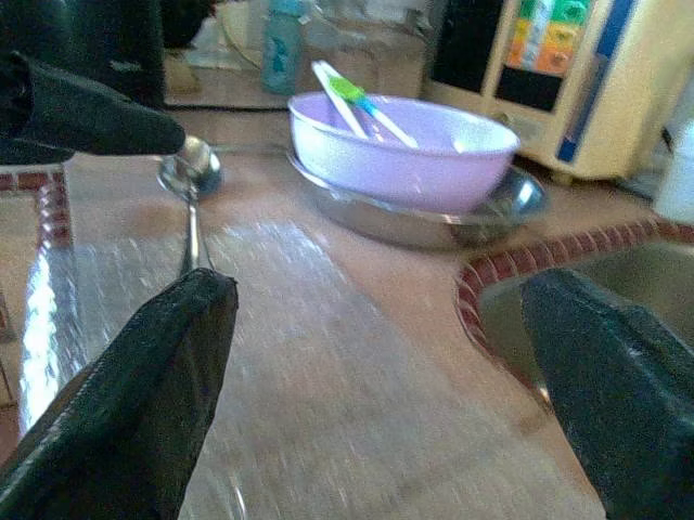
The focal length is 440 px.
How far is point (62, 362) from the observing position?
15.2 cm

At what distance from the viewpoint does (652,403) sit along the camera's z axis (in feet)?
0.20

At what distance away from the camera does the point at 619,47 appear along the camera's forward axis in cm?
34.7

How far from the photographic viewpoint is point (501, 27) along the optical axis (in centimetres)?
42.6

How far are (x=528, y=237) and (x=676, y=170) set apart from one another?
184 millimetres

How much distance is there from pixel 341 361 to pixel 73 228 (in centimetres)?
16.7

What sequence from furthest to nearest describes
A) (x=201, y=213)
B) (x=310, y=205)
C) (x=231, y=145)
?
(x=231, y=145), (x=310, y=205), (x=201, y=213)

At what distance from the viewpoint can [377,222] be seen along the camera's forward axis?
0.823 ft

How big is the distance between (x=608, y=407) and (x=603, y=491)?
15 millimetres

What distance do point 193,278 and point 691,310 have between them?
446mm

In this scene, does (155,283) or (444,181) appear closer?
(155,283)

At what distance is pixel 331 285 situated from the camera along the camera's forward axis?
21.5 cm

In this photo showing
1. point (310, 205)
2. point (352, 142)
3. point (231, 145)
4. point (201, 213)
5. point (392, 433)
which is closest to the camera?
point (392, 433)

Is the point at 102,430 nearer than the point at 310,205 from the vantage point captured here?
Yes

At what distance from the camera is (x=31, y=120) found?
15.6 cm

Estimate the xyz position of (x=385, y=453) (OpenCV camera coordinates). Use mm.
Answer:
(11, 62, 134)

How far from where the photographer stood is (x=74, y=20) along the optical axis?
33.7 cm

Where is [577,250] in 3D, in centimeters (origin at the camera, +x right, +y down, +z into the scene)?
(16.7, -0.3, 31.9)

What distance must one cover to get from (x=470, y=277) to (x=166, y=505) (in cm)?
20.8

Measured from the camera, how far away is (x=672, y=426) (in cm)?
5.8

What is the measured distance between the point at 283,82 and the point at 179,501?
0.65m

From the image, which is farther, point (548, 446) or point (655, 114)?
point (655, 114)

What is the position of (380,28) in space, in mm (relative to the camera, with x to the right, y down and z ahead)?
(28, -215, 411)
